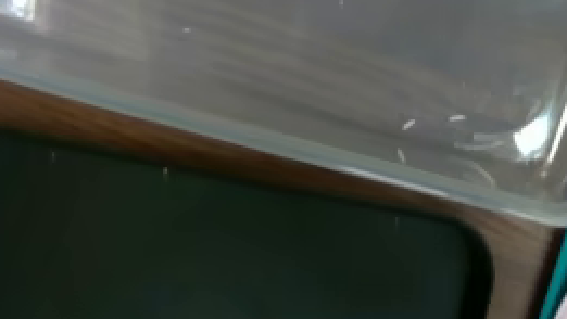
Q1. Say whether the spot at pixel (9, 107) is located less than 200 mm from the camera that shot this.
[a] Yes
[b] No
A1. [b]

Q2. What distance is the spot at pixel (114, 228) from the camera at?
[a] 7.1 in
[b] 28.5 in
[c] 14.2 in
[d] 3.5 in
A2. [c]

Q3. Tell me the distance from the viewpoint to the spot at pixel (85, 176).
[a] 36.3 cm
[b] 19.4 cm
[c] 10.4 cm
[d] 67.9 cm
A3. [a]

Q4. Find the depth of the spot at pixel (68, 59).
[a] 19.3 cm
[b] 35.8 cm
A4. [b]

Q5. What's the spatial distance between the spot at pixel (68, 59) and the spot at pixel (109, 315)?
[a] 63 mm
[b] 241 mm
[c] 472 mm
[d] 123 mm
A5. [d]

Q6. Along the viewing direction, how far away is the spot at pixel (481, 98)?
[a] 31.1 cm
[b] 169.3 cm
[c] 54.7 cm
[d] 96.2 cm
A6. [a]

